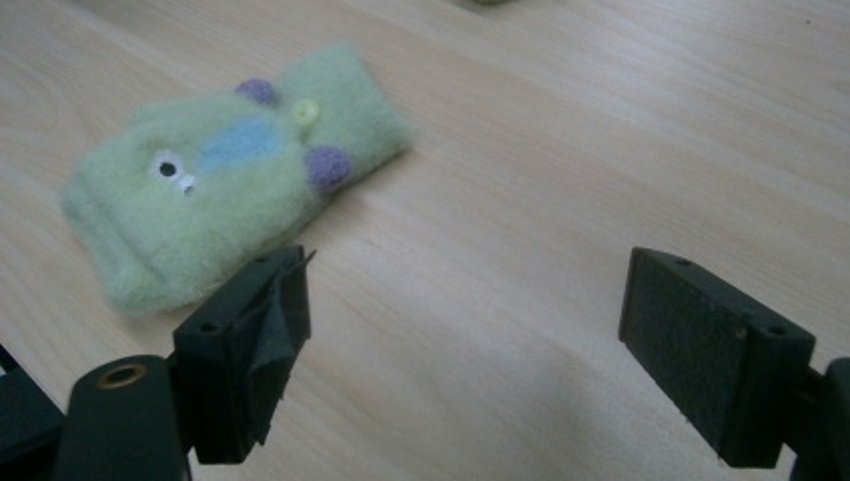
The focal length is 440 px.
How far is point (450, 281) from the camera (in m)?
0.138
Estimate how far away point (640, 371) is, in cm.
12.2
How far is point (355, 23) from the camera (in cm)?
20.3
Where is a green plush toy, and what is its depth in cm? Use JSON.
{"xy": [201, 187], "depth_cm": 13.2}
